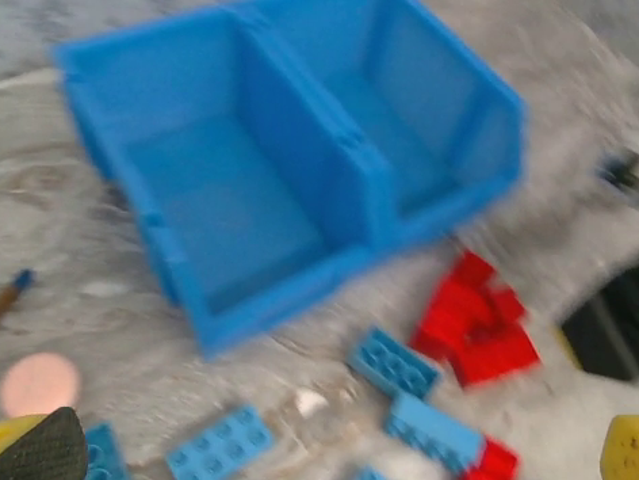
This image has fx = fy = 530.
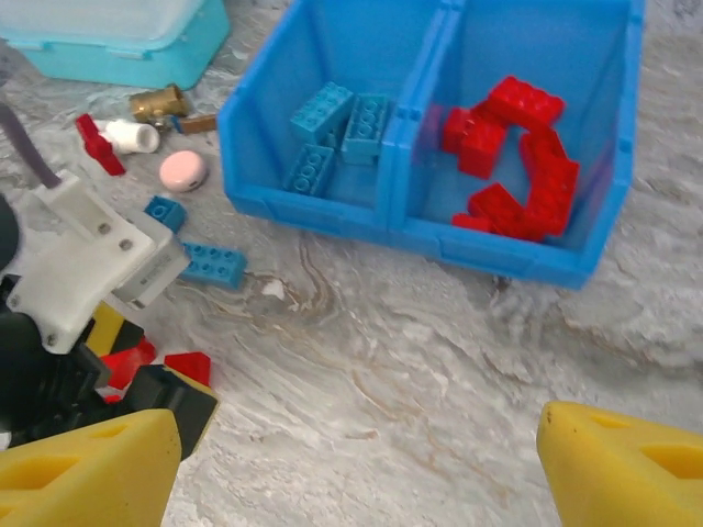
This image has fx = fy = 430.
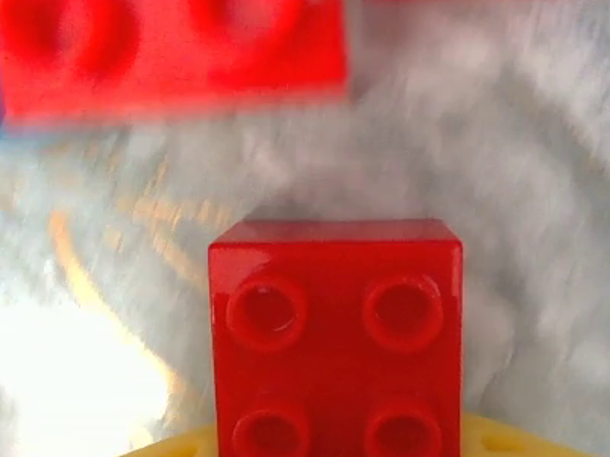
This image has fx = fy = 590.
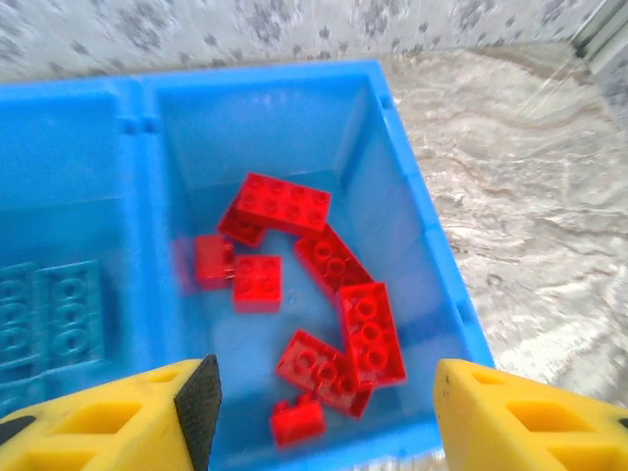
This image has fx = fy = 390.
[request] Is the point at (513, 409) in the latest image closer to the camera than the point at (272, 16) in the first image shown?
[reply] Yes
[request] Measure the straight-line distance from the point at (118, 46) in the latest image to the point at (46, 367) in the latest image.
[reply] Approx. 28.5 cm
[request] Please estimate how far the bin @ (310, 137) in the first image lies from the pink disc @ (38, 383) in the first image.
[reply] Approx. 25.4 cm
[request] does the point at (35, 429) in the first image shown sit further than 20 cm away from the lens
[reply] No
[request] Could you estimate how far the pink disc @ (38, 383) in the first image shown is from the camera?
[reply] Approx. 35.1 cm
